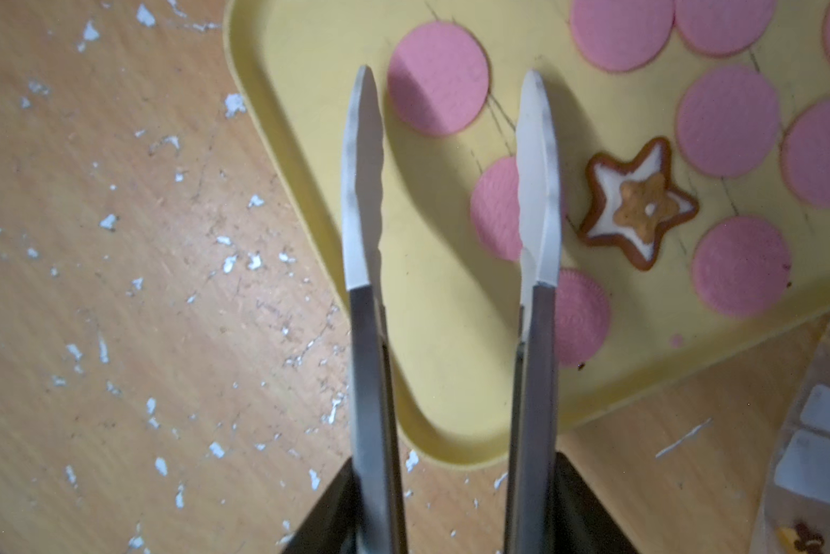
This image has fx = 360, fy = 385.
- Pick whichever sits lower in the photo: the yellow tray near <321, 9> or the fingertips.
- the fingertips
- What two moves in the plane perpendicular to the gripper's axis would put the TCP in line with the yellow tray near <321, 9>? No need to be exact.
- 6 centimeters to the left, 11 centimeters up
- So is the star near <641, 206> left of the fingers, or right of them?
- right
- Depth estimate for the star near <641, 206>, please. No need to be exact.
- ~14 centimeters
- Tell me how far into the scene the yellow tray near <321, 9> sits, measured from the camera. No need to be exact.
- ~15 centimeters
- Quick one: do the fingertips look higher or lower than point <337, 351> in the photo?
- lower
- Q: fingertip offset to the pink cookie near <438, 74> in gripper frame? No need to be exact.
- 1 centimeter to the left, 9 centimeters up, 11 centimeters forward
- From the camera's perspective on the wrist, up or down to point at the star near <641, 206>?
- up
